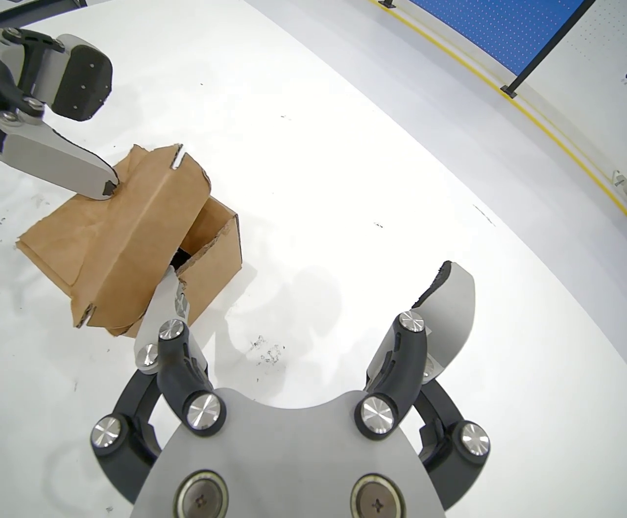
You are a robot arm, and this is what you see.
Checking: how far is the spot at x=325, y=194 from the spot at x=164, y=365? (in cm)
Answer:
21.3
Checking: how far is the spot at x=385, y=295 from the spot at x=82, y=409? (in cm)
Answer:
24.7
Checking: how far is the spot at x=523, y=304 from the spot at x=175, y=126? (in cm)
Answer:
43.0
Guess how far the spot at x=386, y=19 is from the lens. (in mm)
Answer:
1833
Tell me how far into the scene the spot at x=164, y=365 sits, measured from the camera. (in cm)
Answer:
7.5
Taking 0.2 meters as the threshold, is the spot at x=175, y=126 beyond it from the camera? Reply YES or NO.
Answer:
YES
